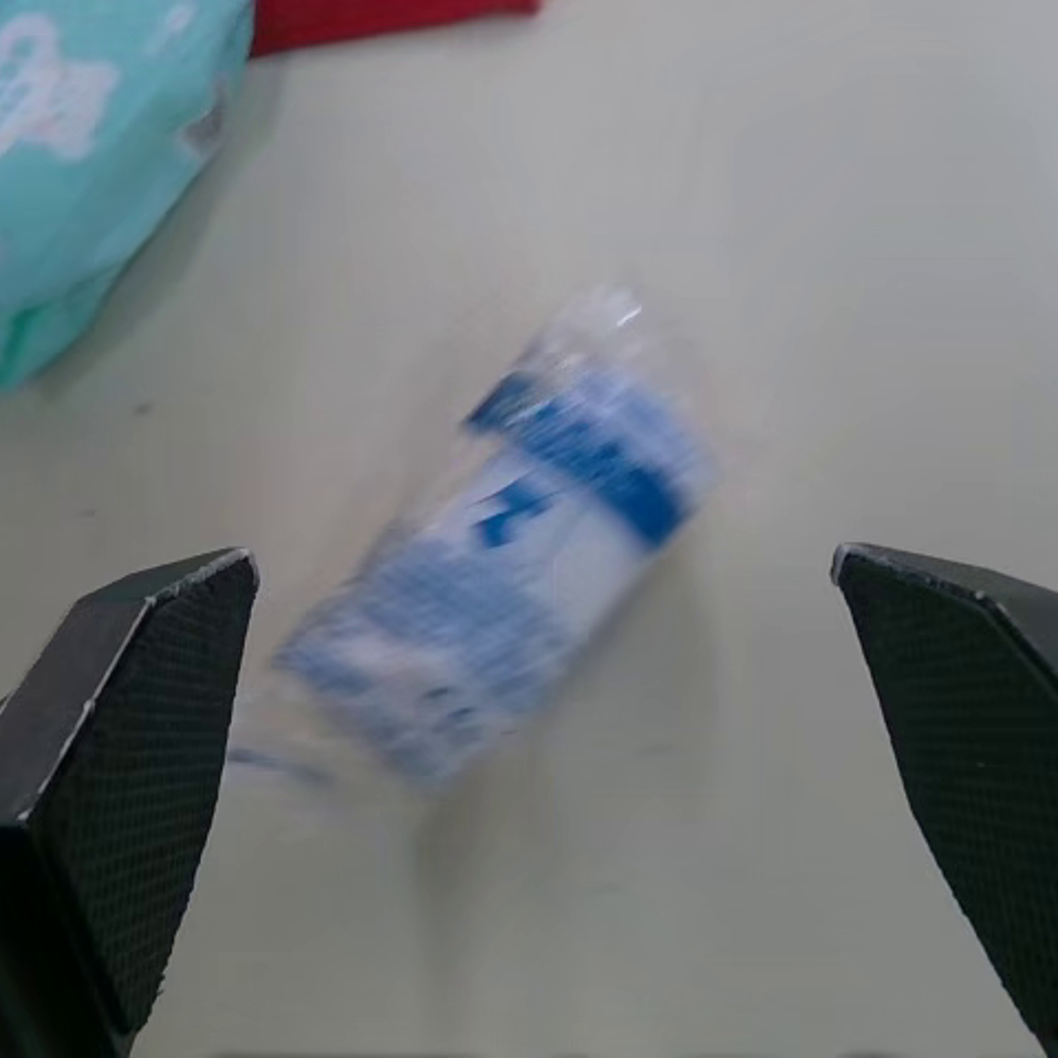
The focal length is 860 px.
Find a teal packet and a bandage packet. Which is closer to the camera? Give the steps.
Teal packet: at (54, 122), depth ≈ 15.7 cm
Bandage packet: at (444, 644), depth ≈ 12.0 cm
Depths: 12.0 < 15.7
Answer: bandage packet
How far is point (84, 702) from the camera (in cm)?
6.3
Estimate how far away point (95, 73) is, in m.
0.162
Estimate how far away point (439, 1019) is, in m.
0.117
